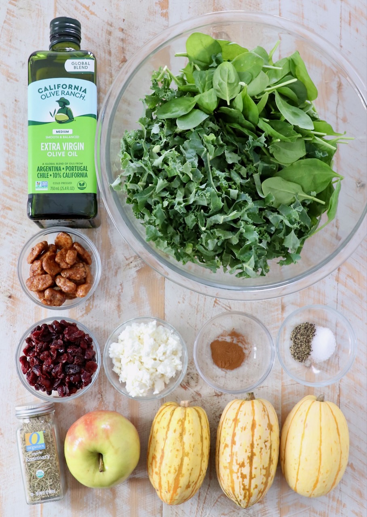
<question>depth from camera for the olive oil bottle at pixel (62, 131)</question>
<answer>That's 77.8 cm.</answer>
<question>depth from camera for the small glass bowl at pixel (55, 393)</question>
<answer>That's 82.1 cm.</answer>
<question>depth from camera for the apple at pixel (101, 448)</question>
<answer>That's 77.7 cm.</answer>
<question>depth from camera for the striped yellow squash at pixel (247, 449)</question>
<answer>That's 78.1 cm.</answer>
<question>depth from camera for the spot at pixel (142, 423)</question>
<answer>That's 83.0 cm.</answer>
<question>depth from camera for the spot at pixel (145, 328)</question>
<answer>That's 80.5 cm.</answer>
